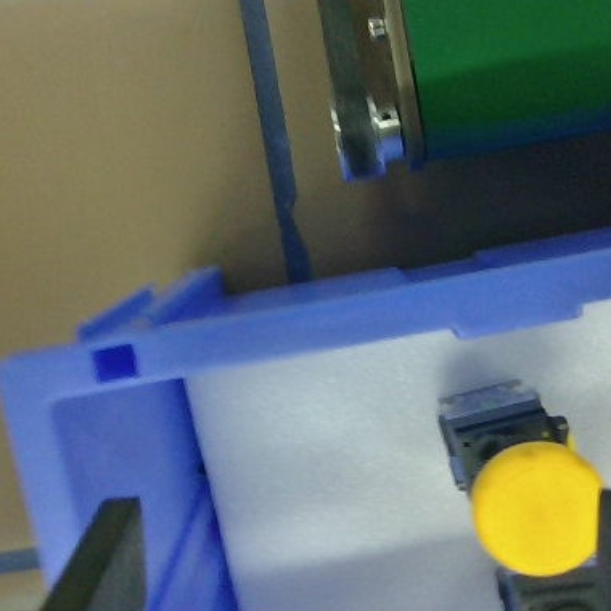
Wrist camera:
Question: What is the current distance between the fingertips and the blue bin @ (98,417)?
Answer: about 9 centimeters

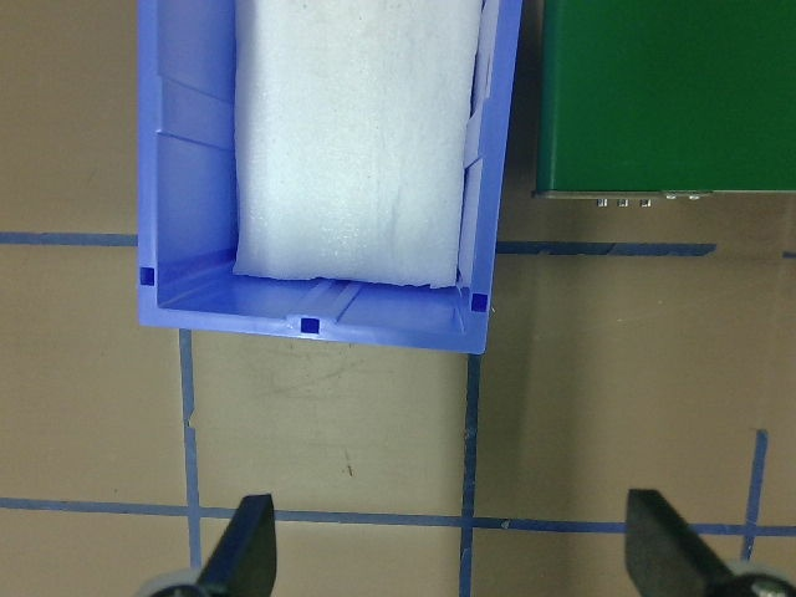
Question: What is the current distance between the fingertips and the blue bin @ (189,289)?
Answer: about 26 centimeters

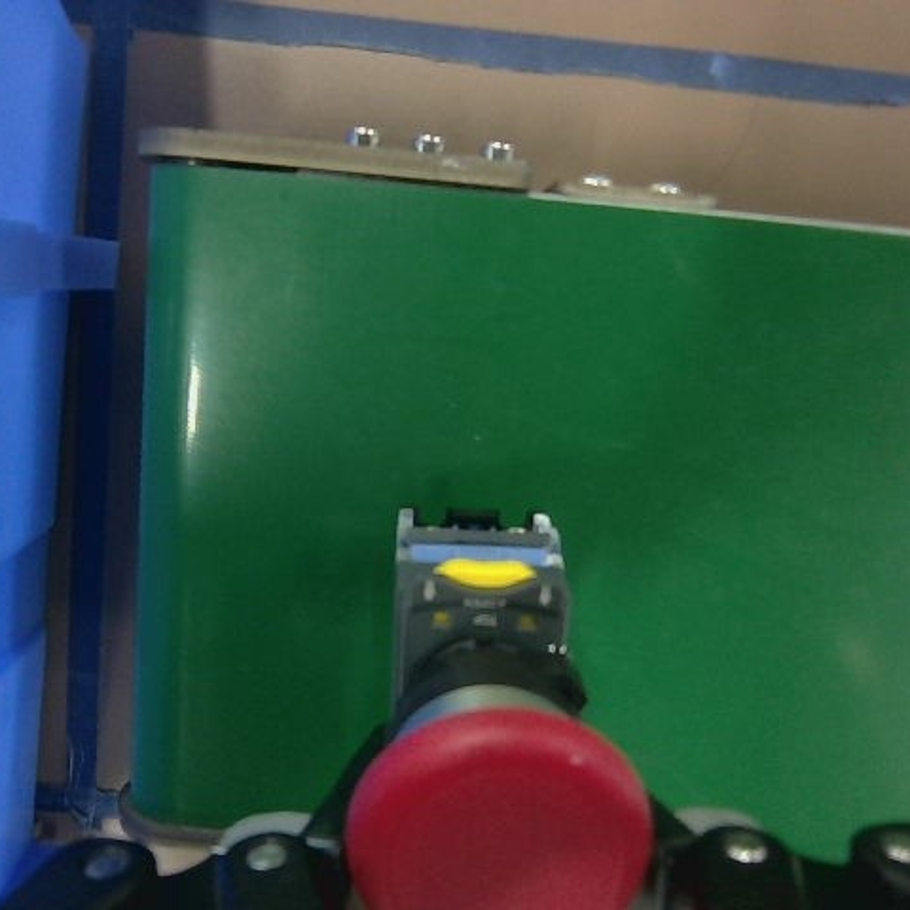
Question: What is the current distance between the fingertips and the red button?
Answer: about 5 centimeters

